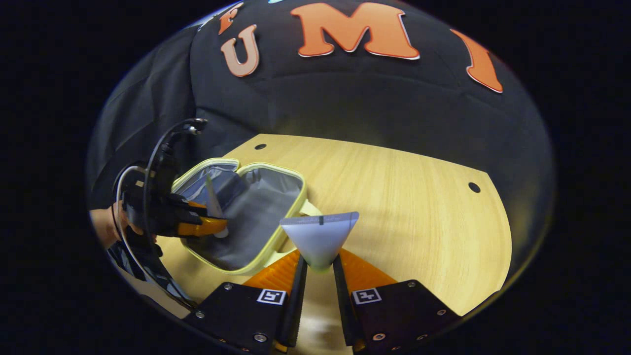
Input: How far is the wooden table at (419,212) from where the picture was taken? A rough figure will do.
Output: From the lens, the wooden table at (419,212) is about 312 mm away.
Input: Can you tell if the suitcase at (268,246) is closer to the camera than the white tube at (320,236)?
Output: No
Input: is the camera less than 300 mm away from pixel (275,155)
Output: No
